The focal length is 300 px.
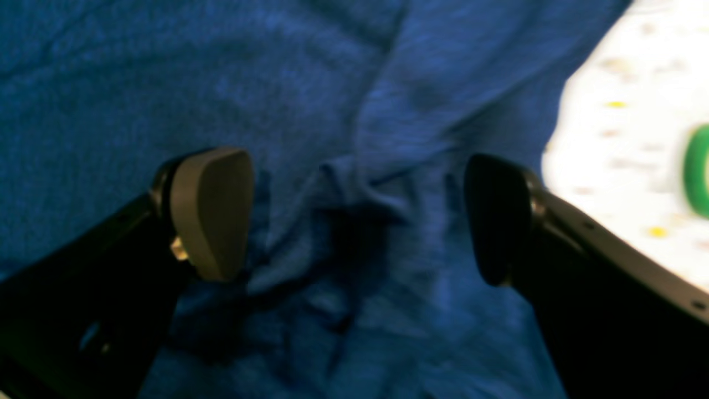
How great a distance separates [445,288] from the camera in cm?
15.4

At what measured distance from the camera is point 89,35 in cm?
13.4

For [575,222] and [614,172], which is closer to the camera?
[575,222]

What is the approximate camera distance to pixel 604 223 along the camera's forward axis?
6.07 inches

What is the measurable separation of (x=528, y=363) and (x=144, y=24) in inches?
9.92

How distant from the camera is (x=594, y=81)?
0.481 feet

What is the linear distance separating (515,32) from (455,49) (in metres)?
0.030

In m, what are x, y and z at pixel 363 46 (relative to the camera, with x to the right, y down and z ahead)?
(0.004, -0.070, 0.139)

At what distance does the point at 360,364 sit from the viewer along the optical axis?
15.7 cm

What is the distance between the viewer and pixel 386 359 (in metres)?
0.158

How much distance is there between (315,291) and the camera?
5.97 inches

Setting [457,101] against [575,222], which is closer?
[575,222]

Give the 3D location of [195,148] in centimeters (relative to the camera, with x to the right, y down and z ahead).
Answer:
(-7.4, -2.4, 14.1)

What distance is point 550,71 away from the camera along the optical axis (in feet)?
0.475

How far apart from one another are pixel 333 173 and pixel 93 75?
11.8 centimetres

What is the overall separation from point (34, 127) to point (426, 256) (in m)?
0.195

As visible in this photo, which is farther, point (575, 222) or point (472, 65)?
point (472, 65)

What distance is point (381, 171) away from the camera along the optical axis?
14.6 centimetres

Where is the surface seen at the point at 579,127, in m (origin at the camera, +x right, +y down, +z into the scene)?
(0.111, -0.036, 0.149)

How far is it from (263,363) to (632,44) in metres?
0.243

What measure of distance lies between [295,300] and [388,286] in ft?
0.155
